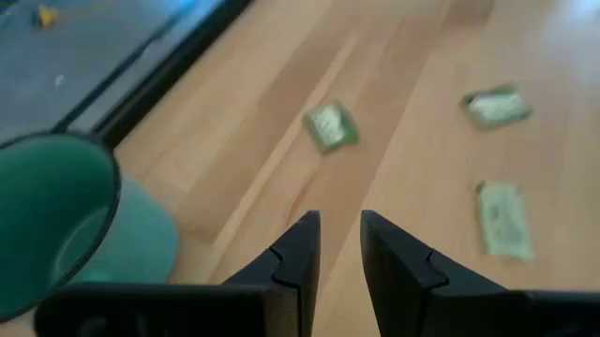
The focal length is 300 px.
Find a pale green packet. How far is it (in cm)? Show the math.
Location: (504, 227)
Edges: (497, 183), (510, 256)
Apparent span = sqrt((510 - 497)^2 + (256 - 183)^2) = 74 px
Actual span: about 6.0 cm
Depth = focal length * actual span / apparent span = 300 * 6.0 / 74 = 24.3 cm
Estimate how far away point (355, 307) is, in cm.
20.7
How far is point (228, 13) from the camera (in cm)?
38.2
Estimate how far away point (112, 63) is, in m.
1.647
